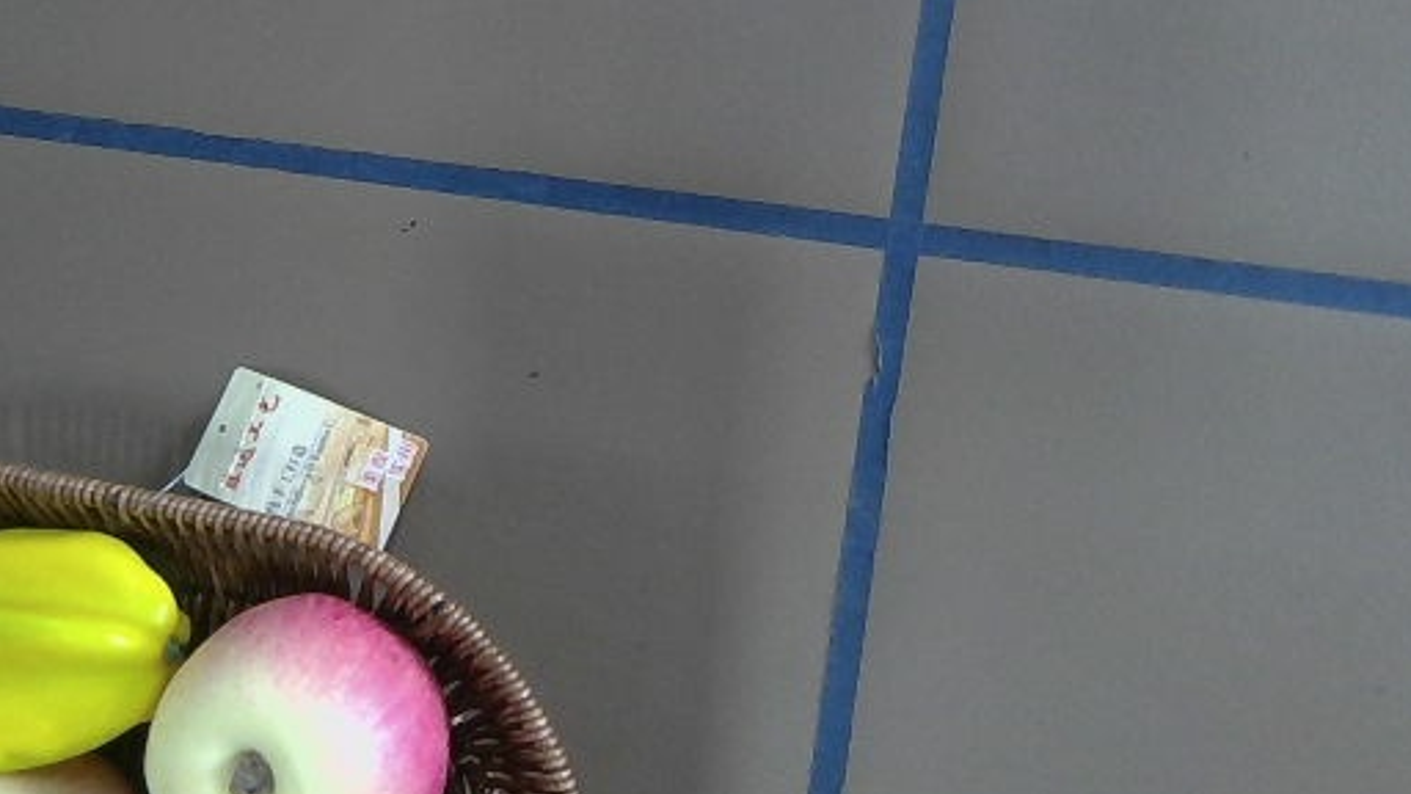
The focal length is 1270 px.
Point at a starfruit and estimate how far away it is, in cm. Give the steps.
Position in the image: (12, 649)
Opposite edges: (12, 530), (12, 767)
Size in pixels = 767 - 530 = 237 px
Real size: about 6.9 cm
Depth = focal length * real size / size in pixels = 1270 * 6.9 / 237 = 37.0 cm
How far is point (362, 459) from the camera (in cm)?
41.2
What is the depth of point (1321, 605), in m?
0.369
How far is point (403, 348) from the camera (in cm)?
42.0
